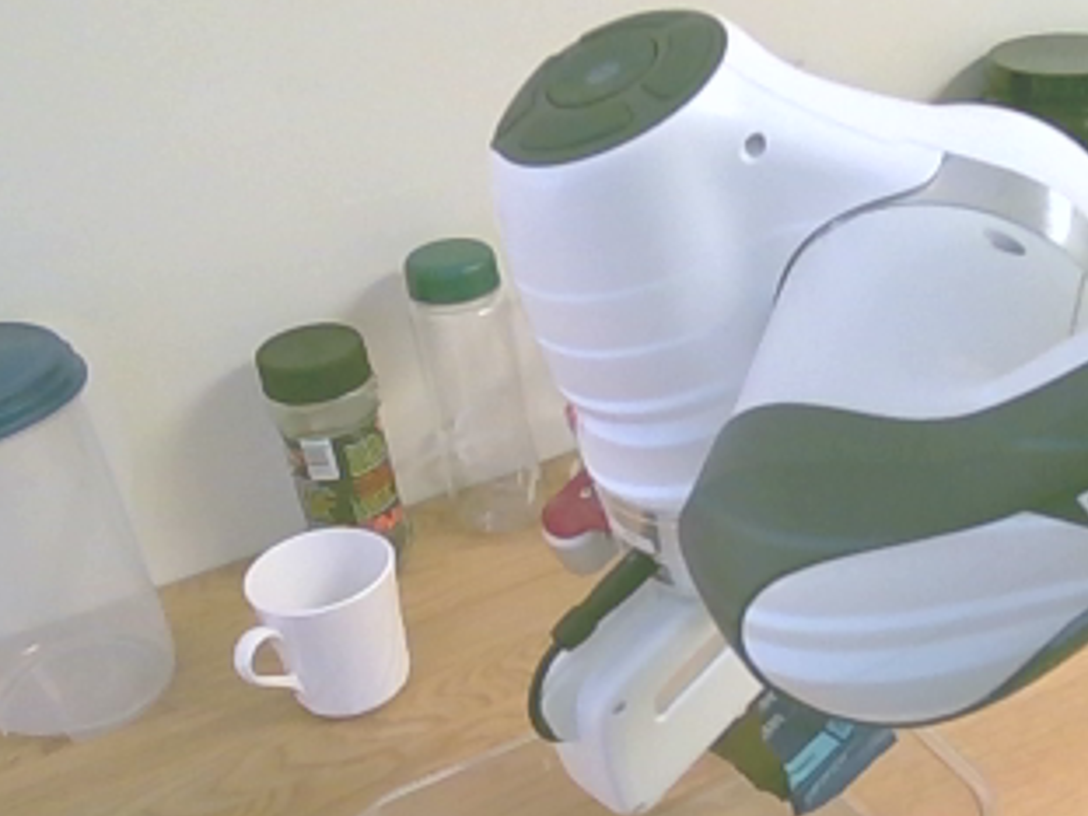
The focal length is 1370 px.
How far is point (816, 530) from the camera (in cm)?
30.9
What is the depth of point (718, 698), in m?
0.521
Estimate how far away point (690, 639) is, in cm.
48.8
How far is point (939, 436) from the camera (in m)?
0.298
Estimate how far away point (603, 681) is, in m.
0.469
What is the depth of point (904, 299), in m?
0.336
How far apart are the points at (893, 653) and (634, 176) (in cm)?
13.9
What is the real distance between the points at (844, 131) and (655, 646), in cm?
18.9
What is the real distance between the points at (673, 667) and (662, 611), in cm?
2.4
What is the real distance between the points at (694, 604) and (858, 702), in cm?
15.1
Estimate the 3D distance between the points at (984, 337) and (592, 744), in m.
0.220
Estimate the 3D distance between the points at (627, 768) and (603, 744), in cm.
2.0
